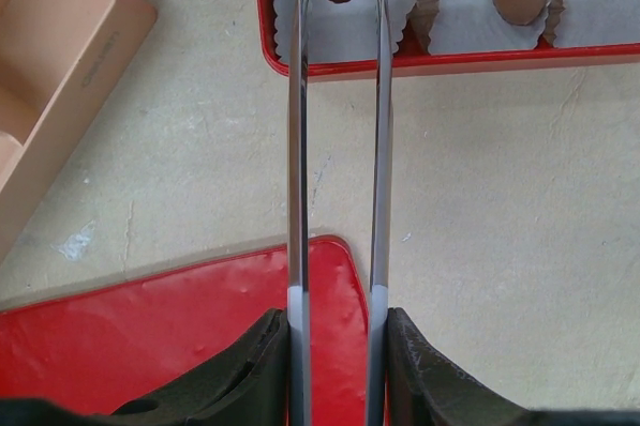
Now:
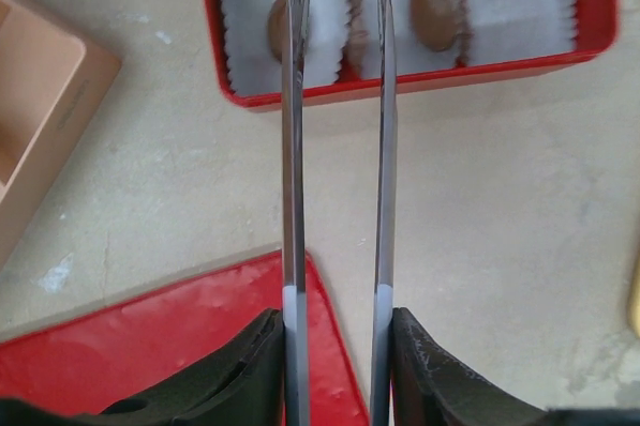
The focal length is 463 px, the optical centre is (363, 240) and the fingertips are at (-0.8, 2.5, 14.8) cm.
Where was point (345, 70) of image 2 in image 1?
[408, 40]
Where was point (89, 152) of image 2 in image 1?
[117, 112]
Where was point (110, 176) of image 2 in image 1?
[139, 140]
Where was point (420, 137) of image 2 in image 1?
[485, 125]
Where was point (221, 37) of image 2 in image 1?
out of view
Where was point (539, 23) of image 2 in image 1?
out of view
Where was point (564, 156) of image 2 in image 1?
out of view
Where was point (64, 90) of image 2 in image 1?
[91, 42]
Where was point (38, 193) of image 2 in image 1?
[60, 153]
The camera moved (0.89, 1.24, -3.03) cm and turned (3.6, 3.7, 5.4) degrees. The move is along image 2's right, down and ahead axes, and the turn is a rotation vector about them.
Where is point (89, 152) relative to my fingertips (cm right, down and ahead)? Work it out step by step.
Same point in image 1: (117, 112)
Lens distortion: small
Without the rotation = (117, 112) rotated by (-3.6, -3.7, -5.4) degrees = (71, 164)
Shift in x = 71 − 89 = -18 px
Pixels from centre = 71 − 363 = -292 px
Depth = (focal length × move right − pixels from centre × move ahead) / shift = (463 × 0.89 − (-292) × (-3.03)) / (-18) = (412.07 − 884.76) / (-18) = -472.69 / (-18) = 26.3 cm
Right of the camera ≈ -15.8 cm
Down from the camera ≈ -5.0 cm
From the fingertips = (right, down, depth) − fingertips = (-15.8, -5.0, 26.3) − (-0.8, 2.5, 14.8) = (-15.0, -7.5, 11.5) cm
Would closing now pinch that exact spot? no
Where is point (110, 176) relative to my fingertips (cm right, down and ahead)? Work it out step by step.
Same point in image 1: (139, 140)
Lens distortion: small
Without the rotation = (139, 140) rotated by (-3.6, -3.7, -5.4) degrees = (96, 190)
Shift in x = 96 − 110 = -14 px
Pixels from centre = 96 − 363 = -267 px
Depth = (focal length × move right − pixels from centre × move ahead) / shift = (463 × 0.89 − (-267) × (-3.03)) / (-14) = (412.07 − 809.01) / (-14) = -396.94 / (-14) = 28.4 cm
Right of the camera ≈ -15.7 cm
Down from the camera ≈ -4.0 cm
From the fingertips = (right, down, depth) − fingertips = (-15.7, -4.0, 28.4) − (-0.8, 2.5, 14.8) = (-14.9, -6.5, 13.6) cm
Would closing now pinch that exact spot? no
